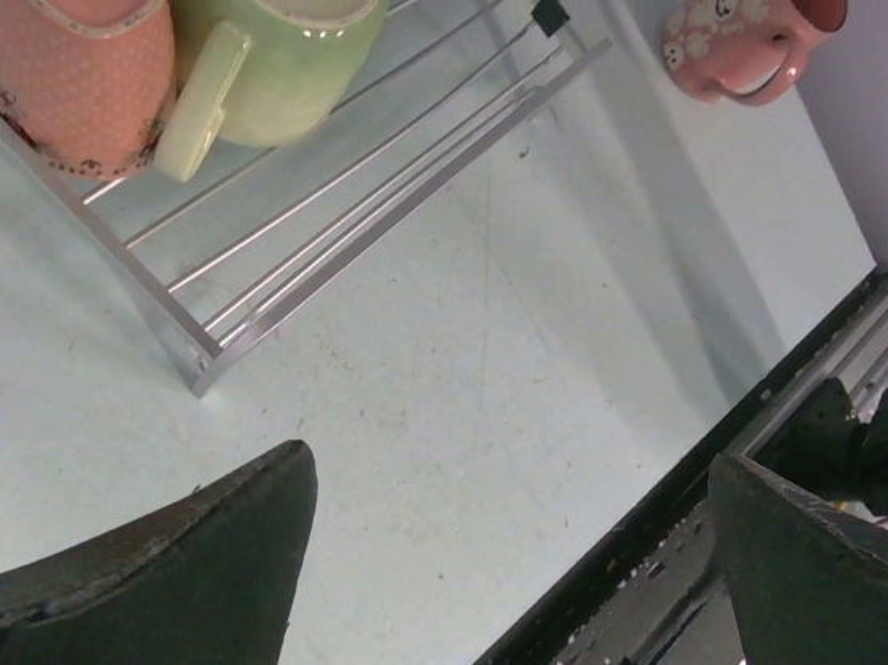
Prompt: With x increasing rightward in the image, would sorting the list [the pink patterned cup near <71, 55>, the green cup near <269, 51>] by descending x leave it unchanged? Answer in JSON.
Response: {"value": "no"}

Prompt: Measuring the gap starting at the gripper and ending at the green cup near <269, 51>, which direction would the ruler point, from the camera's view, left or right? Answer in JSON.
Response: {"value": "left"}

